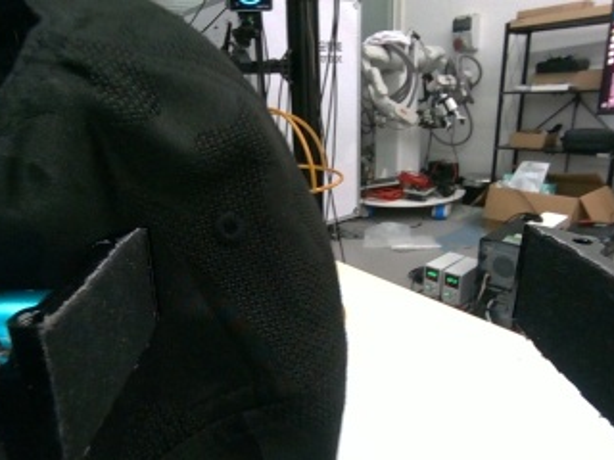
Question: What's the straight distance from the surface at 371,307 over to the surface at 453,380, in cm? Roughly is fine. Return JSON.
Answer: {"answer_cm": 15}

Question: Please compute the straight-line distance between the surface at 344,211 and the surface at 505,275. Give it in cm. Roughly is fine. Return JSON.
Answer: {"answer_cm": 108}

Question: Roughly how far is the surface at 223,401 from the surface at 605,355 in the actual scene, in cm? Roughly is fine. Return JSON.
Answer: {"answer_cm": 10}

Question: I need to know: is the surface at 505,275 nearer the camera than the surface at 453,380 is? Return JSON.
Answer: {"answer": false}

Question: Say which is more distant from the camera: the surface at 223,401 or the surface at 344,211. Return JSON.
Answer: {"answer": "surface at 344,211"}

